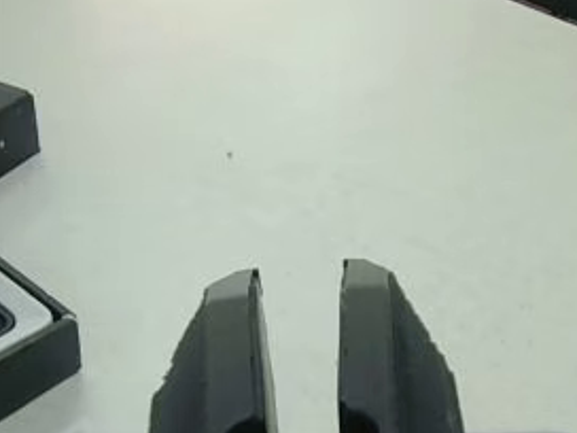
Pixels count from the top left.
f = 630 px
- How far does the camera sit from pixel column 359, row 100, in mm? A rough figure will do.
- 352 millimeters
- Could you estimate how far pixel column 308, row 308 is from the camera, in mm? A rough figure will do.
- 210 millimeters
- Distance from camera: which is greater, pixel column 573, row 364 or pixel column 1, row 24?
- pixel column 1, row 24
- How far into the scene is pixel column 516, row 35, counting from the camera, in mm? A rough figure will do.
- 491 millimeters
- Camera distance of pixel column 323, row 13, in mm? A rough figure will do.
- 455 millimeters
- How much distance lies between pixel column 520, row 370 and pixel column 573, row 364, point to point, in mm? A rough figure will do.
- 21 millimeters
